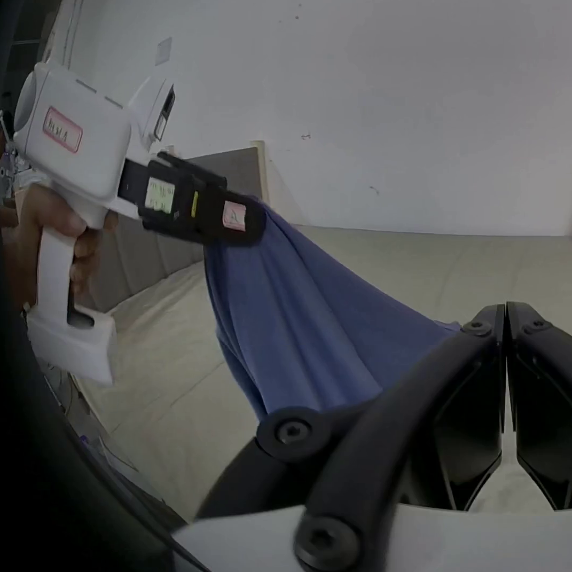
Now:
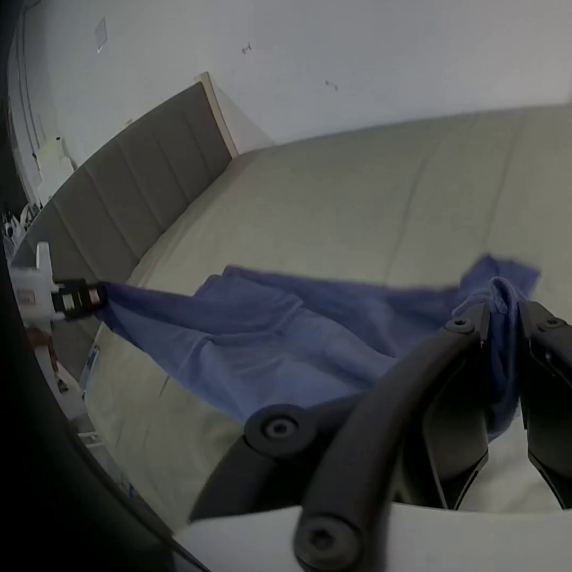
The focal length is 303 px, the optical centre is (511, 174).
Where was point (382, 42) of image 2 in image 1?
[423, 166]
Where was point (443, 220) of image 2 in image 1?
[465, 311]
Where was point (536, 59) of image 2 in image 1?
[542, 197]
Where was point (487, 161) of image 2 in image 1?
[499, 274]
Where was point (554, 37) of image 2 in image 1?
[558, 182]
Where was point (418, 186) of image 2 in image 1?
[445, 285]
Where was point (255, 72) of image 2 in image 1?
[307, 158]
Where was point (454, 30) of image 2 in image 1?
[481, 167]
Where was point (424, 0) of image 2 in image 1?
[461, 139]
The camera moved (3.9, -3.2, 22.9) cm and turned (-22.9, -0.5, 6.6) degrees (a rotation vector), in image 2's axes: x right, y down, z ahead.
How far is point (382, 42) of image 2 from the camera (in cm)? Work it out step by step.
Same point in image 1: (423, 166)
Lens distortion: too large to triangulate
Estimated depth ≈ 83.8 cm
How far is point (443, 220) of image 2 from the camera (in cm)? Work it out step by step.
Same point in image 1: (465, 311)
Lens distortion: too large to triangulate
Estimated depth ≈ 51.9 cm
